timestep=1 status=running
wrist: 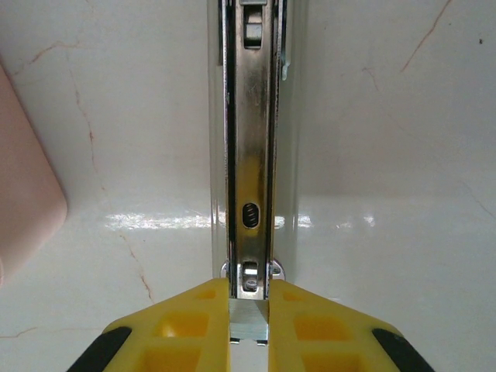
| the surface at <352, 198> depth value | 123 mm |
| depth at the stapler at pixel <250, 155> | 87 mm |
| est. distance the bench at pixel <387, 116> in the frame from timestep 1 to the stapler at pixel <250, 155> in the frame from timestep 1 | 57 mm |
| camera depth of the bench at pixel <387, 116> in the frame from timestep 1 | 110 mm |
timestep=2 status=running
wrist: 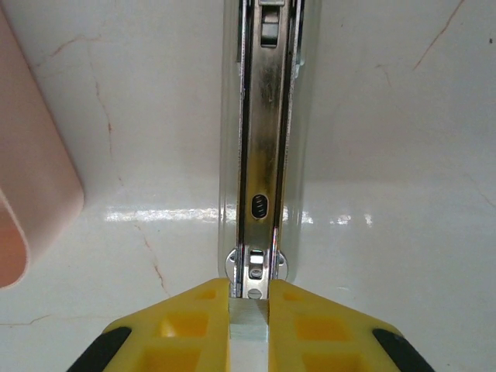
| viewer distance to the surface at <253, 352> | 167 mm |
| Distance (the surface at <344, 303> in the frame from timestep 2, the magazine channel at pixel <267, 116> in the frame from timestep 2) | 107 mm |
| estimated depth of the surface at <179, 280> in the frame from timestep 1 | 146 mm |
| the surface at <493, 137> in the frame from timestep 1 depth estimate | 109 mm |
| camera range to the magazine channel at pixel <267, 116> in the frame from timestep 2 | 90 mm |
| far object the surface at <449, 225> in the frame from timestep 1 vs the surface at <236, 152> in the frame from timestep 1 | The surface at <449, 225> in the frame from timestep 1 |
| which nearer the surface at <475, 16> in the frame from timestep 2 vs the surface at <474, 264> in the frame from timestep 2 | The surface at <475, 16> in the frame from timestep 2 |
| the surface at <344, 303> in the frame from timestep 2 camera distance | 149 mm |
